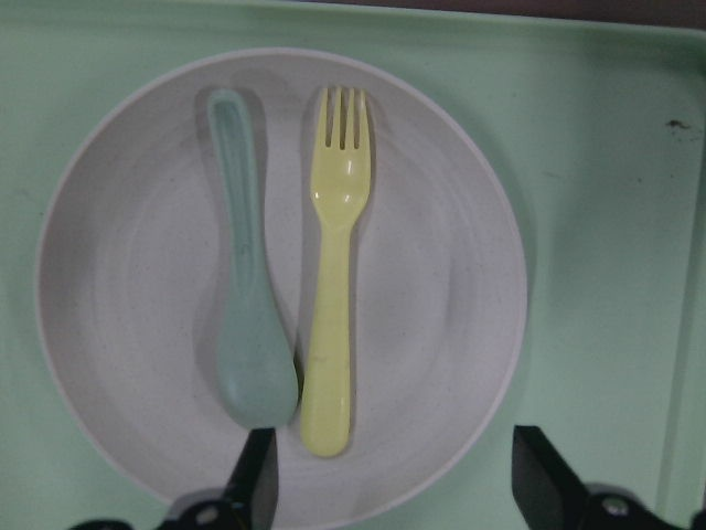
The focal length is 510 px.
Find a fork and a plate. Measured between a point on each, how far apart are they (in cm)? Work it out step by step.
Fork: at (342, 148), depth ~ 21.7 cm
Plate: at (134, 258), depth ~ 22.5 cm
Difference across the image ~ 10.3 cm
Depth difference = 22.5 - 21.7 = 0.8 cm
Total distance = sqrt(difference across the image**2 + depth difference**2) = sqrt(10.3**2 + 0.8**2) = 10.3 cm
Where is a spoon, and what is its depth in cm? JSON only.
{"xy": [256, 370], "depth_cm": 22.8}
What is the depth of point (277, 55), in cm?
19.6
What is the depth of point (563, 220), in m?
0.233
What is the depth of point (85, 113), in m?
0.221
